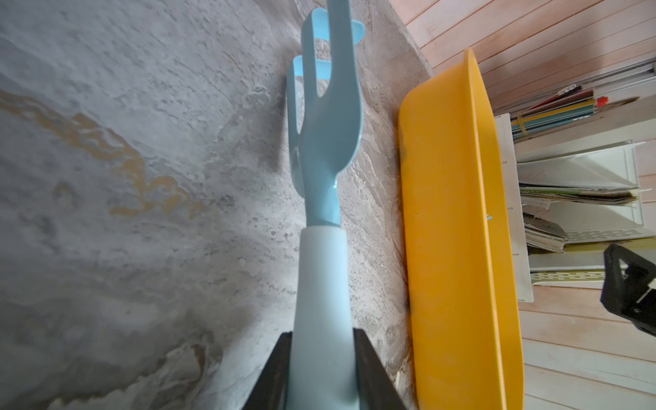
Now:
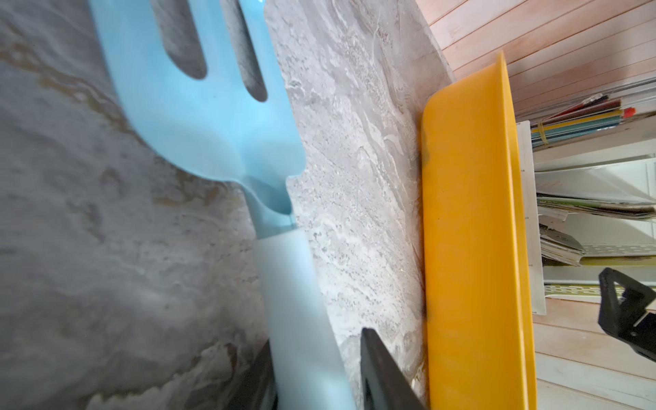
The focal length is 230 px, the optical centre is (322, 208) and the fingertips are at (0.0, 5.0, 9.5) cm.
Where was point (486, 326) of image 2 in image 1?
[463, 315]
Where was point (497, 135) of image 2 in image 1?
[467, 130]
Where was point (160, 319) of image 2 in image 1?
[121, 323]
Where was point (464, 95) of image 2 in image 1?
[436, 92]
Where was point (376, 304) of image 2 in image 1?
[354, 300]
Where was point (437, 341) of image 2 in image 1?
[421, 333]
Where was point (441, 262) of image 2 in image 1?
[421, 255]
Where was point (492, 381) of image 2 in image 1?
[470, 368]
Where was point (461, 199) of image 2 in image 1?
[436, 193]
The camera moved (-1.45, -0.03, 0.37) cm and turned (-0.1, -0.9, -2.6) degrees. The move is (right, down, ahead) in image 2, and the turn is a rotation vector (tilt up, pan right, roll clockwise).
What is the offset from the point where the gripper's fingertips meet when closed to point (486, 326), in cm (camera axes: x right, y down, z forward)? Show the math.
Match in image 1: (463, 315)
Lens distortion: small
Without the rotation = (463, 315) rotated by (0.1, 0.9, 2.6) degrees = (463, 322)
Disparity in x = 463 - 486 = -23 px
Pixels from centre = 463 - 322 = 141 px
Depth = (focal length × move right - pixels from centre × move ahead) / disparity = (230 × (-1.45) - 141 × 0.37) / (-23) = (-333.5 - 52.17) / (-23) = -385.67 / (-23) = 16.8 cm
Right of the camera ≈ 12.0 cm
Down from the camera ≈ 8.1 cm
From the fingertips = (right, down, depth) - fingertips = (12.0, 8.1, 16.8) - (0.0, 5.0, 9.5) = (12.0, 3.1, 7.3) cm
Between the fingers? no
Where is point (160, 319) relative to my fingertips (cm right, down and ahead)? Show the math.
Match in image 1: (121, 323)
Lens distortion: small
Without the rotation = (121, 323) rotated by (0.1, 0.9, 2.6) degrees = (123, 312)
Disparity in x = 123 - 160 = -37 px
Pixels from centre = 123 - 322 = -199 px
Depth = (focal length × move right - pixels from centre × move ahead) / disparity = (230 × (-1.45) - (-199) × 0.37) / (-37) = (-333.5 - (-73.63)) / (-37) = -259.87 / (-37) = 7.0 cm
Right of the camera ≈ -5.0 cm
Down from the camera ≈ 3.2 cm
From the fingertips = (right, down, depth) - fingertips = (-5.0, 3.2, 7.0) - (0.0, 5.0, 9.5) = (-5.0, -1.8, -2.5) cm
Between the fingers? no
